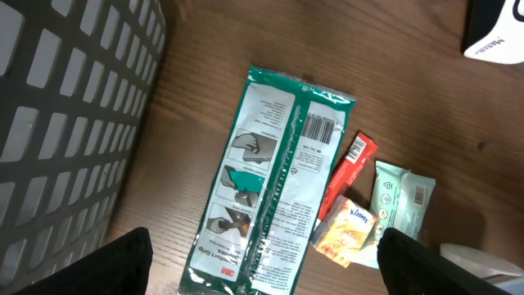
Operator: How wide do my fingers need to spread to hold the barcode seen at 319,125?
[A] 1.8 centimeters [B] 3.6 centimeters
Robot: B
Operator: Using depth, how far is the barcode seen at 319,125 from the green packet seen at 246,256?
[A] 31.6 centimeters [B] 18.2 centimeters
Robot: B
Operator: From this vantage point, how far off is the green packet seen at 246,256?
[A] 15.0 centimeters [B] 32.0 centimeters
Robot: B
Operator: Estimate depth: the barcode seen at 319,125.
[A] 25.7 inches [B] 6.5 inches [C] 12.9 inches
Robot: C
